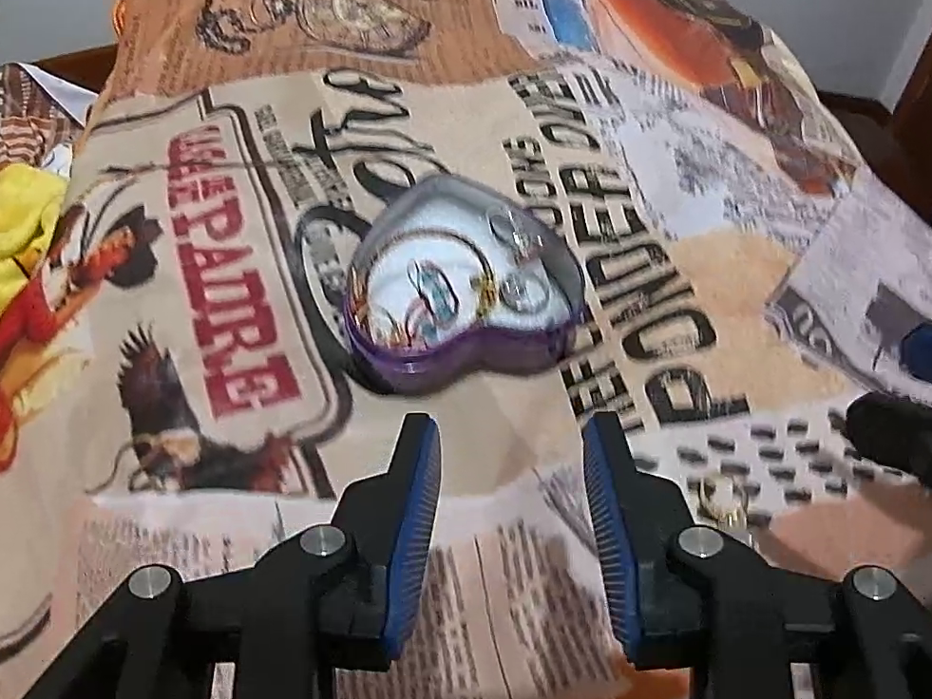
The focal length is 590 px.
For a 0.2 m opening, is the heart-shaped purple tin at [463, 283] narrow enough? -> yes
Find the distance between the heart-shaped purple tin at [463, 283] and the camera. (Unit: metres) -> about 0.249 m
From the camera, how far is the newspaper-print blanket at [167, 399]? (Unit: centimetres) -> about 20.3 cm
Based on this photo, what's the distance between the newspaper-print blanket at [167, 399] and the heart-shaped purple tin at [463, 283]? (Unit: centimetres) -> about 13.5 cm
